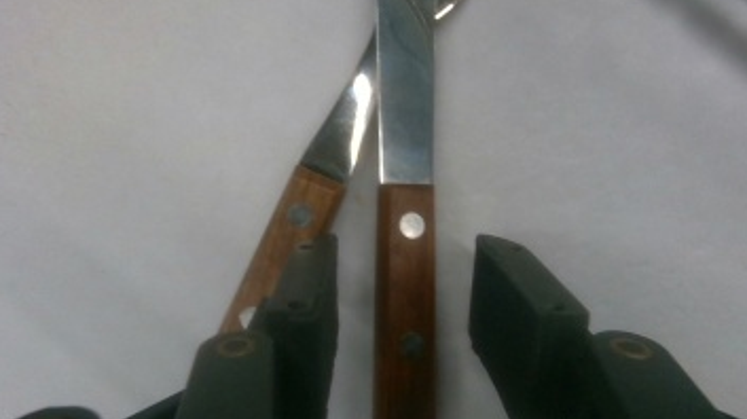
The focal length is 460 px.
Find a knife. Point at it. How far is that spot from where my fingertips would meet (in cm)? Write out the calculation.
Where the fingertips would meet: pixel (399, 266), depth ≈ 11.2 cm
Knife: pixel (409, 276), depth ≈ 10.5 cm
Ahead = object depth - fingertip depth = 10.5 - 11.2 = -0.7 cm
Right of the fingertips ≈ 0.2 cm
Down from the fingertips ≈ 0.2 cm
Total distance = √(ahead² + right² + down²) = √((-0.7)² + 0.2² + 0.2²) = 0.8 cm
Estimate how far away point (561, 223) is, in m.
0.12
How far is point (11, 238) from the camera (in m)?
0.13
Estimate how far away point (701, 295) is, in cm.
11.3
